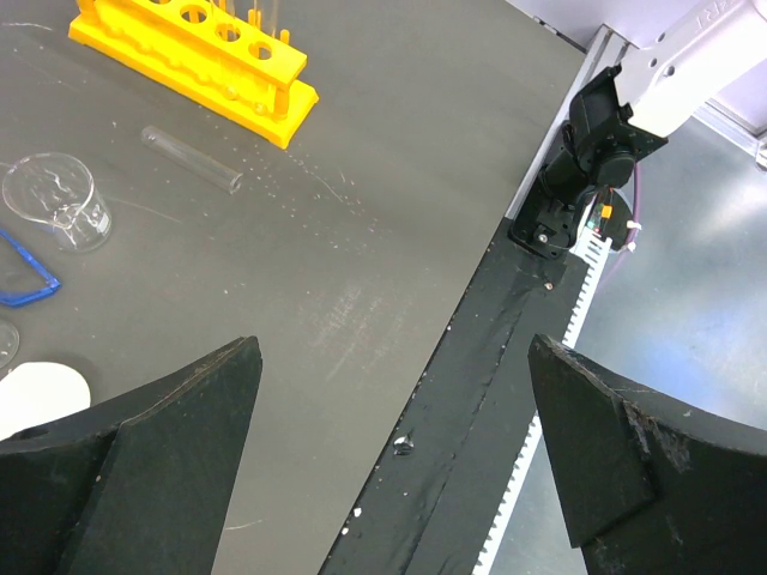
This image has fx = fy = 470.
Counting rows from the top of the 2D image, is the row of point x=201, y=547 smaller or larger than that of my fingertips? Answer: Larger.
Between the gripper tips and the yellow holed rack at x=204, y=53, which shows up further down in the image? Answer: The gripper tips.
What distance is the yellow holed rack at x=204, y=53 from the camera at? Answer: Around 16.5 inches.
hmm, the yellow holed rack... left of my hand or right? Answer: Left.
